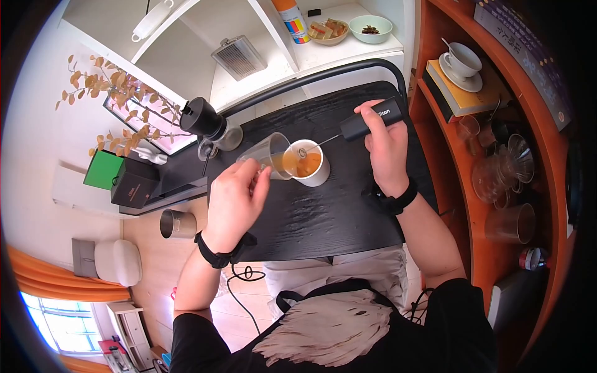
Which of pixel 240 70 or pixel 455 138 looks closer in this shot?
pixel 455 138

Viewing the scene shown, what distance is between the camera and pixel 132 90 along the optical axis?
512 mm

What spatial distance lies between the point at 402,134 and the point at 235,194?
0.25 metres

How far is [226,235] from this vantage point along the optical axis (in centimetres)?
25.9

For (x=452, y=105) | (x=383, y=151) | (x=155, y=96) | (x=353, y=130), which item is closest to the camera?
(x=383, y=151)

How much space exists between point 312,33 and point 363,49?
0.529 feet

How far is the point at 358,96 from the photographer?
0.43 m

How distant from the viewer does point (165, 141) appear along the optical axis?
53.00 inches

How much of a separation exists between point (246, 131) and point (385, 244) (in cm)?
47.0

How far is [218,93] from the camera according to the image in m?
0.62

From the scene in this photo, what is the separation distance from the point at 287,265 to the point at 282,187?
0.842ft

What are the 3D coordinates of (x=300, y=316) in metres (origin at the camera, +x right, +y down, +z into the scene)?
(0.020, 0.274, 0.319)

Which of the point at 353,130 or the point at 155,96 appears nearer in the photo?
the point at 353,130

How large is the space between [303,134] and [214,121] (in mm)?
226

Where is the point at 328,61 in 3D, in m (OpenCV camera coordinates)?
(0.110, -0.350, 0.466)

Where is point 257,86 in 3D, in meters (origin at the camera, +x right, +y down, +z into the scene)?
(-0.106, -0.303, 0.544)

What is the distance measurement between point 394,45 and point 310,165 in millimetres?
452

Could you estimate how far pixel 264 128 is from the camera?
512 millimetres

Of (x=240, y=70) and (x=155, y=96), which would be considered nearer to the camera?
(x=240, y=70)

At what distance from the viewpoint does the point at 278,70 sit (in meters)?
0.52

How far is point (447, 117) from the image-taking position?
36.4 cm

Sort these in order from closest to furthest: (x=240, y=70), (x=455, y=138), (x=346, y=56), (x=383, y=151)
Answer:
(x=383, y=151)
(x=455, y=138)
(x=346, y=56)
(x=240, y=70)

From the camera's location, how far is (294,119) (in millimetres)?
483
